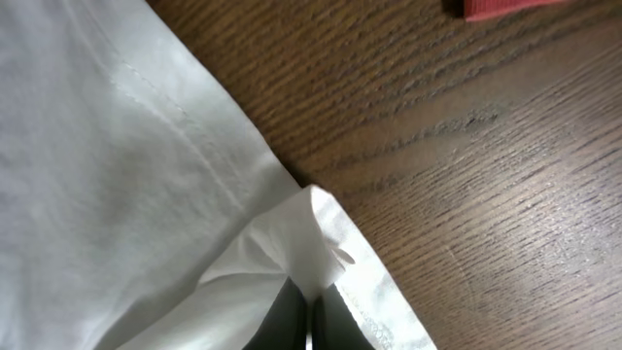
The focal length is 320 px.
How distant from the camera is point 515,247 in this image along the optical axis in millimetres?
102

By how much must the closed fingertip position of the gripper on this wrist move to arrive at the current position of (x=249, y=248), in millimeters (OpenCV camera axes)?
(-19, -11, 8)

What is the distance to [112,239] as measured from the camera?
10.6 centimetres

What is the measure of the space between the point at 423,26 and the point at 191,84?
0.221 feet

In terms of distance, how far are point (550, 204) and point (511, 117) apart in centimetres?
3.2

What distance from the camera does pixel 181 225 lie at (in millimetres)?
104

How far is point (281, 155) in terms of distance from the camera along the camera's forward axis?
0.098 m

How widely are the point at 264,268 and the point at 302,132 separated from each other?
0.046 m

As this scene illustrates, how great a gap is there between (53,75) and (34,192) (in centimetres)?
4.0

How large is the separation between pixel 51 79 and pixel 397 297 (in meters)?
0.129

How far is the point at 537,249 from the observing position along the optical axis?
102 mm

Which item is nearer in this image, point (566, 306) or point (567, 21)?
point (567, 21)

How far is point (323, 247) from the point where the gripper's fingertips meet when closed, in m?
0.014

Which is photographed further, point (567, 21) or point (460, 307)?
point (460, 307)

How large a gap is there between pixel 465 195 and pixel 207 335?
3.97 inches

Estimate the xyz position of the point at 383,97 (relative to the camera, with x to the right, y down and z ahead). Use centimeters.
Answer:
(2.2, -2.2, 9.2)

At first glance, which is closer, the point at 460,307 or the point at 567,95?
the point at 567,95

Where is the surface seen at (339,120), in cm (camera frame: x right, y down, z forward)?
(0.9, -1.6, 9.4)

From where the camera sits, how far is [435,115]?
93mm

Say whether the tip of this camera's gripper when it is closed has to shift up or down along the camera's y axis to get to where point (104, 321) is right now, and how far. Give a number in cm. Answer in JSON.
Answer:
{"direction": "down", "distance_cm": 1.9}

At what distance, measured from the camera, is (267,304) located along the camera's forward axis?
0.107 meters

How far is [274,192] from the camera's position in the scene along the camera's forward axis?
0.100m

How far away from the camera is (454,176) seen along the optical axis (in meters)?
0.097

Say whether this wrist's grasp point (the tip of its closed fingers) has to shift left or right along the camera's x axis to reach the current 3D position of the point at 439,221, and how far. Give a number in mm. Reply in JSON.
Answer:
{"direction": "right", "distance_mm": 42}

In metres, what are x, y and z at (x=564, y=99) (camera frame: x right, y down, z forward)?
(0.073, -0.021, 0.090)
